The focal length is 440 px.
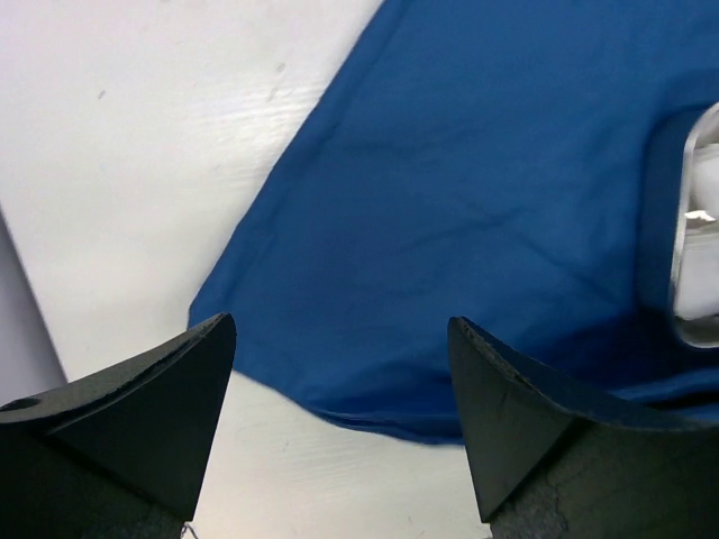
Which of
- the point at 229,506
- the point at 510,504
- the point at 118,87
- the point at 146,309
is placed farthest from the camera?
the point at 229,506

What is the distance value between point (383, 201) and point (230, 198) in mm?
100

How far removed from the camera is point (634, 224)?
0.303 metres

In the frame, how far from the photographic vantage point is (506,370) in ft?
0.312

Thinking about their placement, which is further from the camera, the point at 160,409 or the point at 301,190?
the point at 301,190

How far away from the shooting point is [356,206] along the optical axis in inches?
11.44

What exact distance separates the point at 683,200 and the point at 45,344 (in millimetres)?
428

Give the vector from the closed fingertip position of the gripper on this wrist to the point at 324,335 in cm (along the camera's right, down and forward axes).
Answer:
(-1.8, 2.6, 16.4)

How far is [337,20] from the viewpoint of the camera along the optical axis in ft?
0.860

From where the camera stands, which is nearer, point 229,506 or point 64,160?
point 64,160

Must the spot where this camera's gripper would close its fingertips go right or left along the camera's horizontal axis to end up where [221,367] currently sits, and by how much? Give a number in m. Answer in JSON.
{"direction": "left", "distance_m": 0.037}

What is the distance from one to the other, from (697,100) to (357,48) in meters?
0.222

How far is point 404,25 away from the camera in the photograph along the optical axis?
26.2 cm

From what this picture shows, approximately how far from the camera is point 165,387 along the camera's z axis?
9.6 centimetres

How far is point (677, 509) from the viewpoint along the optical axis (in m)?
0.048

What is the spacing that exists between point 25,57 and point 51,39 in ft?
0.063

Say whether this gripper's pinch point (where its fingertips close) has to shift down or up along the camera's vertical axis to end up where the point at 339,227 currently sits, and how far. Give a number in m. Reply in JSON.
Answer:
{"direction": "up", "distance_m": 0.048}

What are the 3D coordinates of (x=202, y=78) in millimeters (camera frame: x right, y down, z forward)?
(-94, -119, 266)

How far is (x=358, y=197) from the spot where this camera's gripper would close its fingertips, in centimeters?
15.5

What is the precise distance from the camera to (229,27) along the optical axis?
259mm

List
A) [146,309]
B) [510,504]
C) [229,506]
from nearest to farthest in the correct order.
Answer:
[510,504] < [146,309] < [229,506]

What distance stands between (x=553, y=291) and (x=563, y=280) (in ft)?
0.035

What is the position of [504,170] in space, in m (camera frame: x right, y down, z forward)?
(0.098, -0.069, 0.291)

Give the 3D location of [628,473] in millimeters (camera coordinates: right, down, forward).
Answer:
(32, 23, 51)

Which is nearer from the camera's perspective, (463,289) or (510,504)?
(510,504)

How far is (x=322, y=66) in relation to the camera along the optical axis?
26.9 cm

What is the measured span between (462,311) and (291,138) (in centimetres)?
16.6
